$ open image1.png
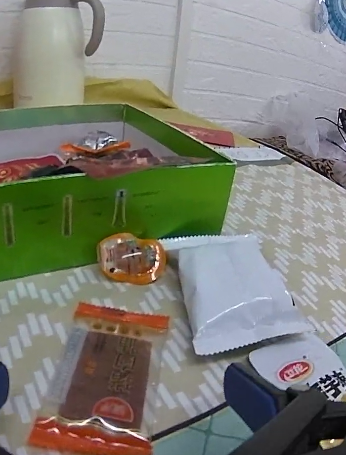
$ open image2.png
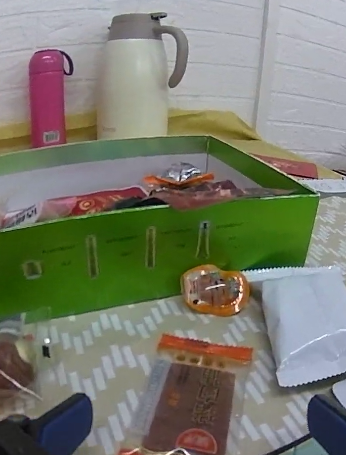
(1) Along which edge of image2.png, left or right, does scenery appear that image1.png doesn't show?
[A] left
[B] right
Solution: A
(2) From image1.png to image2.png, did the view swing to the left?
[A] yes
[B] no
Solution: A
